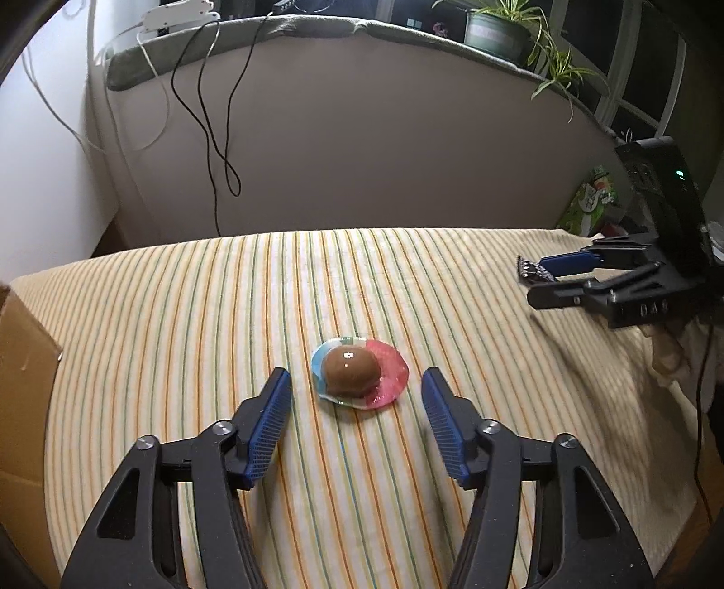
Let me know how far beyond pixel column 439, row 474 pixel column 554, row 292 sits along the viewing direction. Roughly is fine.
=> 5 cm.
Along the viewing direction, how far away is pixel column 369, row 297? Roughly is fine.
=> 17 cm.
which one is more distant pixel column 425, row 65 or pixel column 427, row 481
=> Pixel column 425, row 65.
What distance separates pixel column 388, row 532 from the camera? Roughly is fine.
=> 9 cm.
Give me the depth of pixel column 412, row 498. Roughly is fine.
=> 10 cm.
